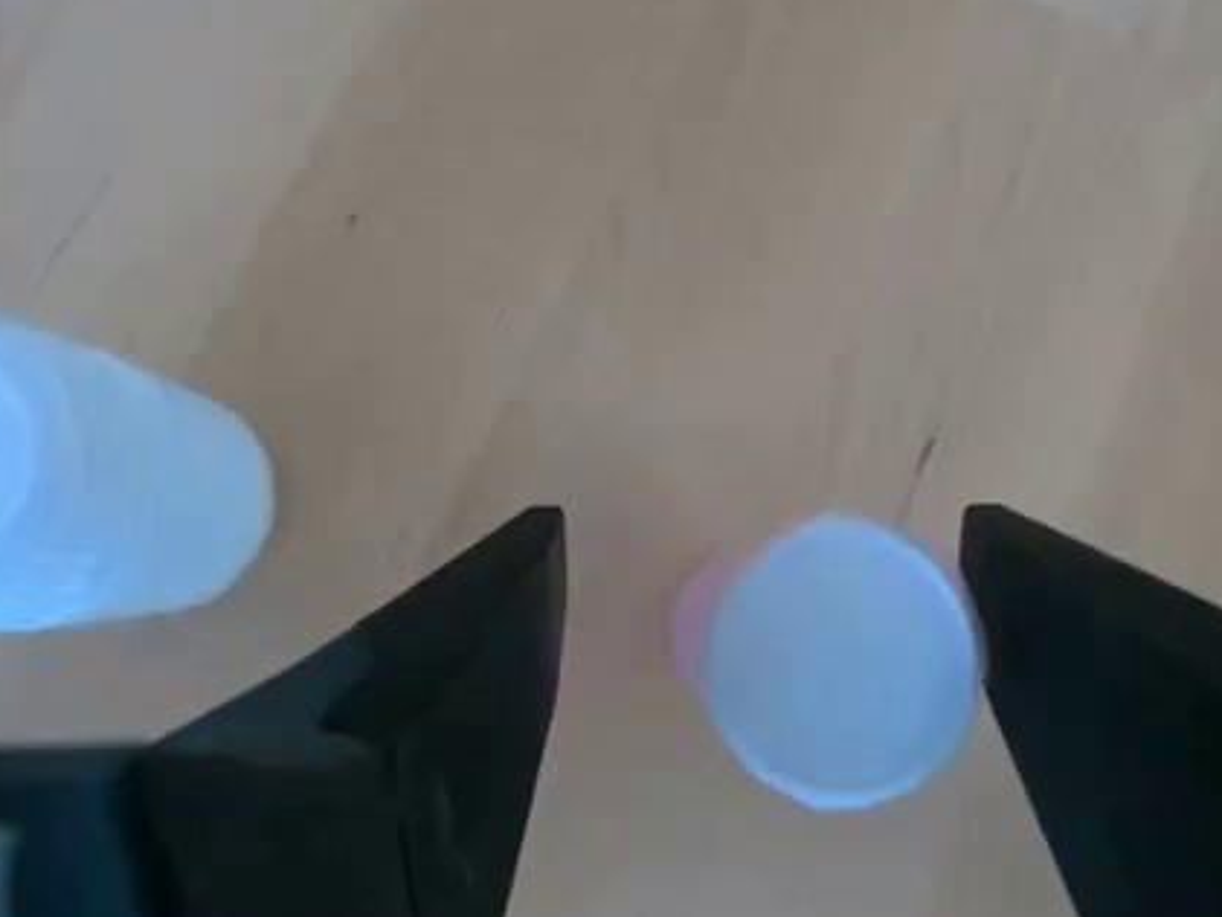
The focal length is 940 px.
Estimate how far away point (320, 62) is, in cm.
16.0
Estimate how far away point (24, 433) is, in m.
0.087
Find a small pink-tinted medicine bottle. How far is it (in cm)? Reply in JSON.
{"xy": [828, 651], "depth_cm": 8.6}
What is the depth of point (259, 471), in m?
0.143
